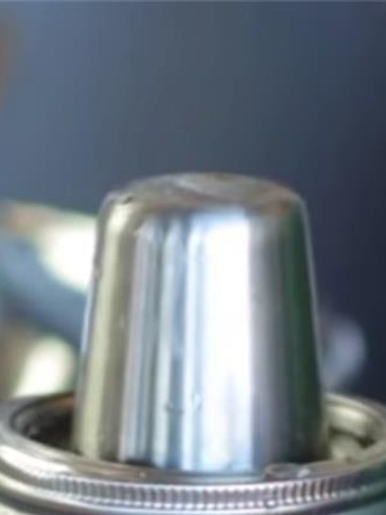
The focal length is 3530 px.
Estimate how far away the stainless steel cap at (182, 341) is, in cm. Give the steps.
Endpoints: (197, 172), (197, 473)
True size ≈ 5.7 cm
Size in pixels = 473 − 172 = 301 px
Depth = focal length × true size ÷ size in pixels = 3530 × 5.7 ÷ 301 = 66.8 cm
